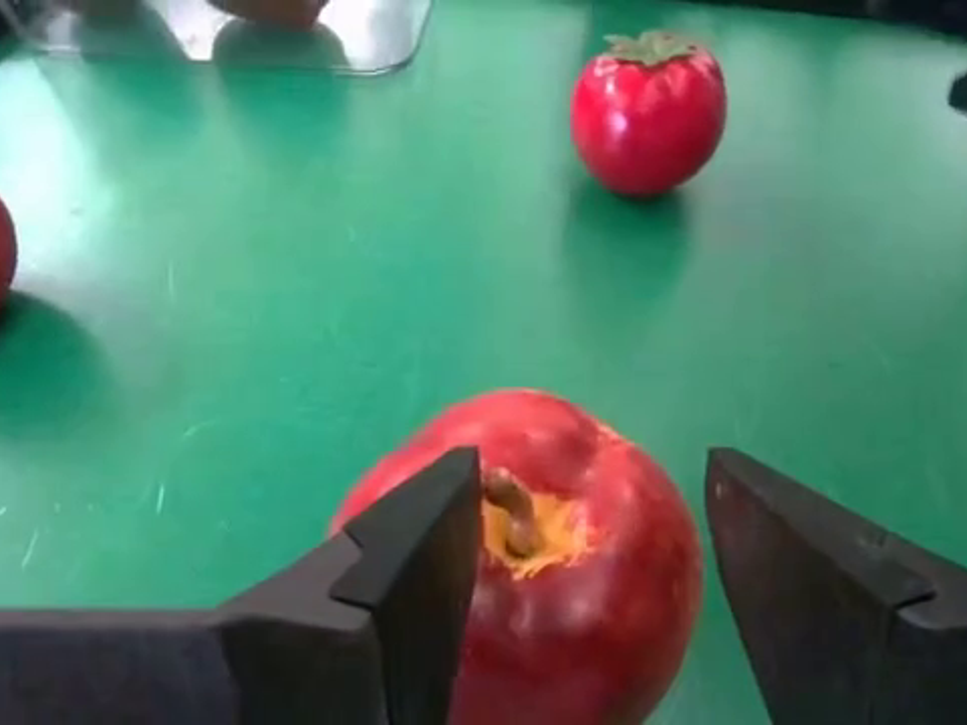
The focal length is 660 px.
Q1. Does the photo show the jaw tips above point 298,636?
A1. yes

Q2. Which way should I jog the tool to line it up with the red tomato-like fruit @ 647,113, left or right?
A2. right

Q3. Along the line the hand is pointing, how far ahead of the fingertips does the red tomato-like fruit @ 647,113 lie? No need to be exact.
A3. around 191 mm

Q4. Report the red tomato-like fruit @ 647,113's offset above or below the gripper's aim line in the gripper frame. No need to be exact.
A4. up: 63 mm

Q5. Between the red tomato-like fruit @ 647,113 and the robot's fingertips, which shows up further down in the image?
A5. the robot's fingertips

